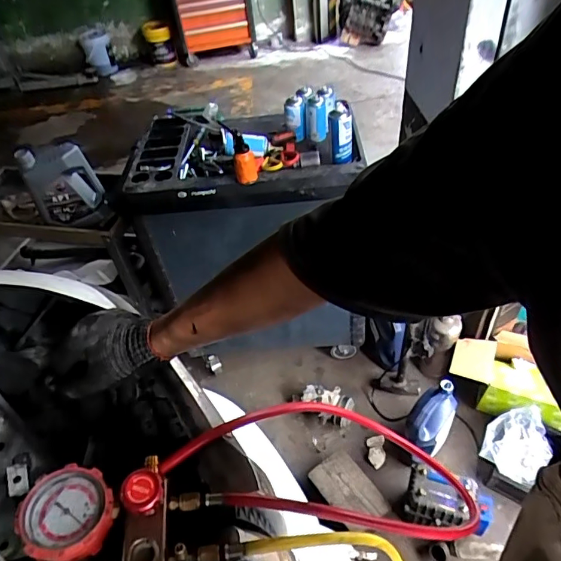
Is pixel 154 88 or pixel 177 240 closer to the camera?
pixel 177 240

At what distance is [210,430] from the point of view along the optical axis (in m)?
0.466

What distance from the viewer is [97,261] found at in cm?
147.5

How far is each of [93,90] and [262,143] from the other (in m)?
0.739

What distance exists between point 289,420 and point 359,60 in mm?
1177

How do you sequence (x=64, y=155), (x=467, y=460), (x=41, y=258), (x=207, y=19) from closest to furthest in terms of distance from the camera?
(x=207, y=19)
(x=64, y=155)
(x=467, y=460)
(x=41, y=258)

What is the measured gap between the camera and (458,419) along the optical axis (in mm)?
1384

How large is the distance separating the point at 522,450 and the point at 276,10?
4.443 feet

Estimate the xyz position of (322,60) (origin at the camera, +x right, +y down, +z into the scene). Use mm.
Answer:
(127, -672, 1430)

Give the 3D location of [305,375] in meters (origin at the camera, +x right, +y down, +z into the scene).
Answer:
(0.084, 0.322, 1.594)

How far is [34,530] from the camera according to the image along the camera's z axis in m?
0.377

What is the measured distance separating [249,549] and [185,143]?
0.883m

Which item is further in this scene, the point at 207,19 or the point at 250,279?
the point at 207,19

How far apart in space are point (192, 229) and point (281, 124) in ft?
1.091

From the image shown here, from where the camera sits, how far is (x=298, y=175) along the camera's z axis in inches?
40.55

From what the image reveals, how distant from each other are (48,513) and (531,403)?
4.126ft

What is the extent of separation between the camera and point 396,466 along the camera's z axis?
1378 mm

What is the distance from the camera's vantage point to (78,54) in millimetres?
1379

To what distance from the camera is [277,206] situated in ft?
3.628

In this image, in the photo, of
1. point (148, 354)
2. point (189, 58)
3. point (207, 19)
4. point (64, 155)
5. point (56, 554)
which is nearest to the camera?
point (56, 554)

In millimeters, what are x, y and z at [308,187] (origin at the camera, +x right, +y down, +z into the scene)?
(63, -206, 1039)

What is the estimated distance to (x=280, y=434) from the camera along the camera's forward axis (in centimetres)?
149.8

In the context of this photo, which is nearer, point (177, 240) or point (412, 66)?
point (412, 66)
